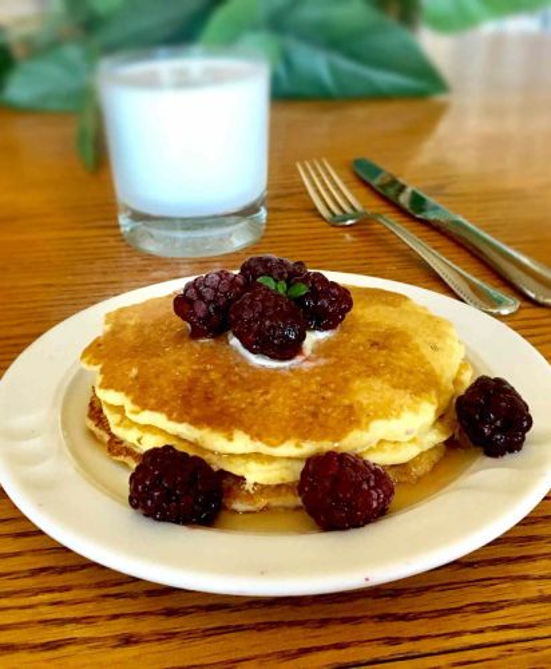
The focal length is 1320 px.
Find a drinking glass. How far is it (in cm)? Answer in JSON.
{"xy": [186, 146], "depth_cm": 57.5}
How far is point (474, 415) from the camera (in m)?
0.40
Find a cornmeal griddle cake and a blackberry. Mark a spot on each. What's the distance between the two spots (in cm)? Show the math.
Cornmeal griddle cake: pixel (280, 406), depth ≈ 39.5 cm
Blackberry: pixel (175, 487), depth ≈ 37.2 cm
Difference across the image ≈ 3.7 cm
Depth difference = 39.5 - 37.2 = 2.3 cm
Distance = sqrt(difference across the image^2 + depth difference^2) = sqrt(3.7^2 + 2.3^2) = 4.4 cm
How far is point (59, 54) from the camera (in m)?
0.79
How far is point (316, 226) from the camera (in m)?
0.63
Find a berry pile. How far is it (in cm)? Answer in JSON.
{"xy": [264, 305], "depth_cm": 41.1}
